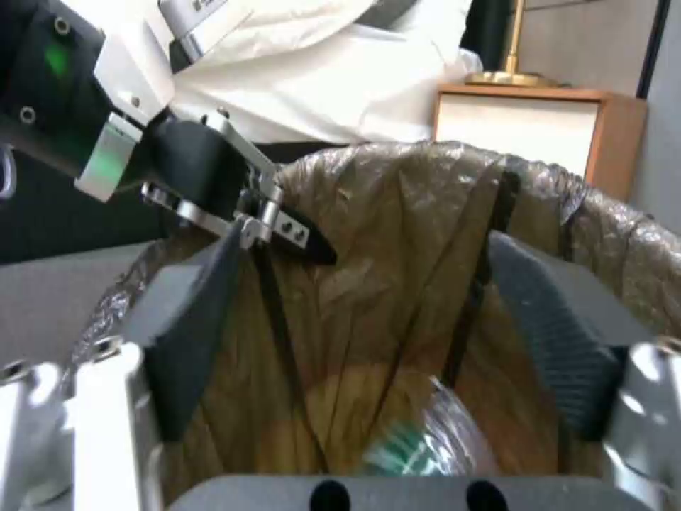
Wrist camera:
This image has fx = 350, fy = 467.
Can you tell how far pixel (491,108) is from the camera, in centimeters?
79.0
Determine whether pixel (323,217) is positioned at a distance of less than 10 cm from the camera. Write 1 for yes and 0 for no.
0
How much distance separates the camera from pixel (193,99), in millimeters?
570
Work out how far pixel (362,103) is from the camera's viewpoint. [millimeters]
791
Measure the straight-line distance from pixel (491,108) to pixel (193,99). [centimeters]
63.5
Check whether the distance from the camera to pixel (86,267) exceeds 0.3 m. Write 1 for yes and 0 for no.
1
